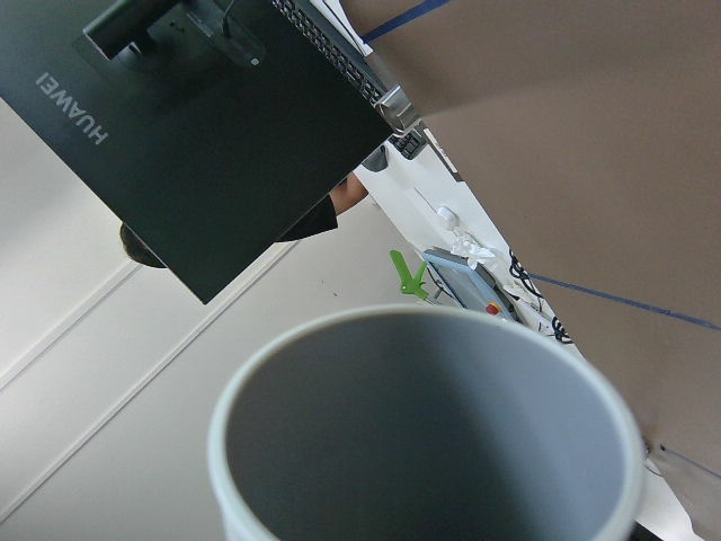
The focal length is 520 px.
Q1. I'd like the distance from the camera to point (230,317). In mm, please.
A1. 2554 millimeters.

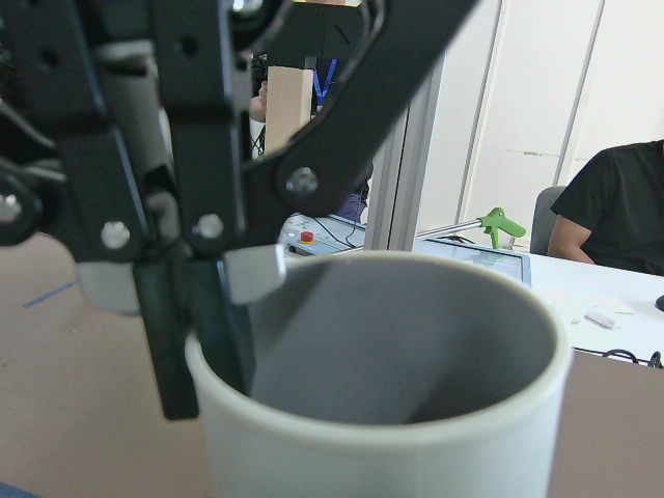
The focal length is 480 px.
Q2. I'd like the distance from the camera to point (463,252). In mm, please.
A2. 1123 millimeters.

